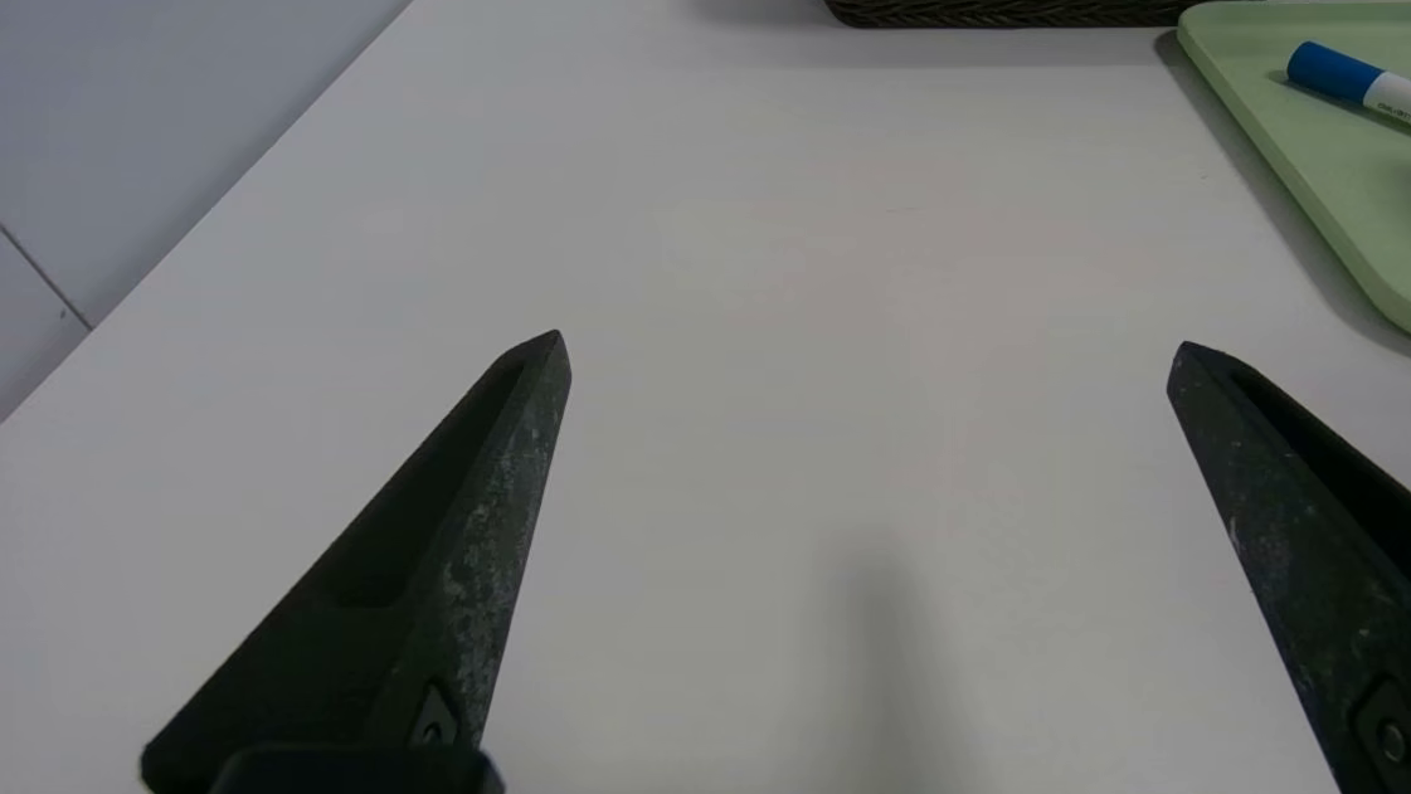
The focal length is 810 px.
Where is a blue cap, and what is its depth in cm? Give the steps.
Location: (1323, 68)
Endpoints: (1290, 57), (1367, 88)
Apparent size = √((1367 − 1290)² + (88 − 57)²) = 83 px
Actual size ≈ 3.5 cm
Distance from the camera = focal length × actual size / apparent size = 810 × 3.5 / 83 = 34.2 cm
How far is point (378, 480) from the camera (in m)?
0.22
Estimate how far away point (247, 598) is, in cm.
19.5
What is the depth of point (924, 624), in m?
0.19
